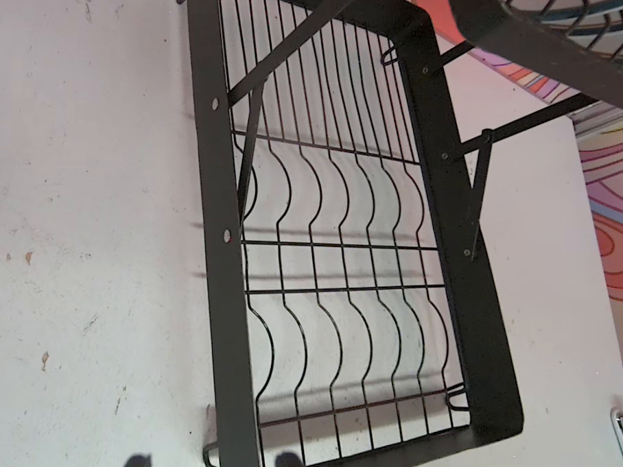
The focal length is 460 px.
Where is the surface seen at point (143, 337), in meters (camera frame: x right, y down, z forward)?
(-0.121, 0.069, 0.313)

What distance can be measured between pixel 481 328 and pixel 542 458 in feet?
0.663

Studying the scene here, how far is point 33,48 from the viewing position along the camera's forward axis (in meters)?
0.306

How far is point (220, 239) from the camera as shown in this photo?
31.5 cm

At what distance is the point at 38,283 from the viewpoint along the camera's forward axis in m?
0.274

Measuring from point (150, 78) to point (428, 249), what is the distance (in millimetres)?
317

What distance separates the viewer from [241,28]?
41.1 centimetres

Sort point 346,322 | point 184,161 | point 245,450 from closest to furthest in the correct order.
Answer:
point 245,450, point 184,161, point 346,322

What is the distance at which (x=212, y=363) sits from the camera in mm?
316

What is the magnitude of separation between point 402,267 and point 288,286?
14.1 cm

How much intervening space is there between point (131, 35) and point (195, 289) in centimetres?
20.9

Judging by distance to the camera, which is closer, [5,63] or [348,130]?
[5,63]

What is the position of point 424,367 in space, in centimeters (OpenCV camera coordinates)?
(10.0, 11.8, 47.3)

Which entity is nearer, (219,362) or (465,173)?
(219,362)

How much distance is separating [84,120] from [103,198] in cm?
6.0

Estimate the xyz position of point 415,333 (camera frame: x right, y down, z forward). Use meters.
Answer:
(0.092, 0.088, 0.473)

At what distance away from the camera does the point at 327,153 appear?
44.8 centimetres

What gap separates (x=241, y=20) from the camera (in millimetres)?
416

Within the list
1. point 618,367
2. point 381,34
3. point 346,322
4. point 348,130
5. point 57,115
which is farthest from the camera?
point 618,367

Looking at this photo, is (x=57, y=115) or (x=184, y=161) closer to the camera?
(x=57, y=115)

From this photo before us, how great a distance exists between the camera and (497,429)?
46.4cm

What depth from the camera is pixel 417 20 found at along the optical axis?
21.47 inches

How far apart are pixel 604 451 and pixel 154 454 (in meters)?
0.597
